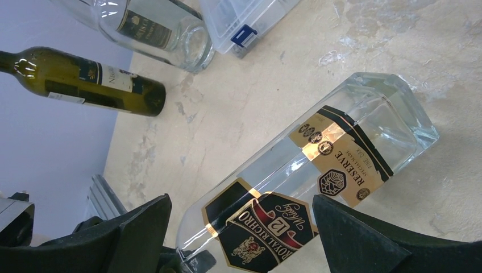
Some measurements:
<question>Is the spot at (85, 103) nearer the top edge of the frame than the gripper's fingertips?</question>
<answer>yes</answer>
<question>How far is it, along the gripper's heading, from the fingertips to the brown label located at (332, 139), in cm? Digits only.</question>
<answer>2.0</answer>
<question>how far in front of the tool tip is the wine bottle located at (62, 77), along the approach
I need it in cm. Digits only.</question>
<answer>24.9</answer>
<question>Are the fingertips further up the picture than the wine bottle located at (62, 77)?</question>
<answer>no</answer>
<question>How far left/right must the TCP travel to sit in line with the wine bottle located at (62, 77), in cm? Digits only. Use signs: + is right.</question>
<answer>-26.5</answer>
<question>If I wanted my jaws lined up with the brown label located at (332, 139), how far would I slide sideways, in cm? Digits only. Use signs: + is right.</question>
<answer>5.2</answer>
